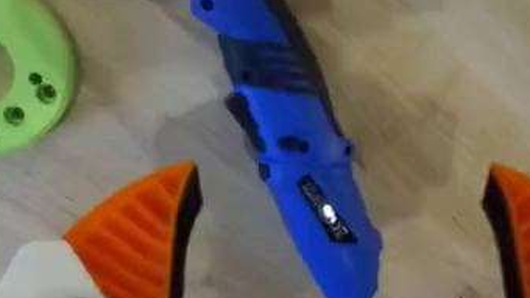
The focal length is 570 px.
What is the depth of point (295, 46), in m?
0.268
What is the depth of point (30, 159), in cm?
29.9
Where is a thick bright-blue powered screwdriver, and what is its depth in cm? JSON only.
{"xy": [287, 133], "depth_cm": 27.3}
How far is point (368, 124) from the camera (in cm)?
34.4
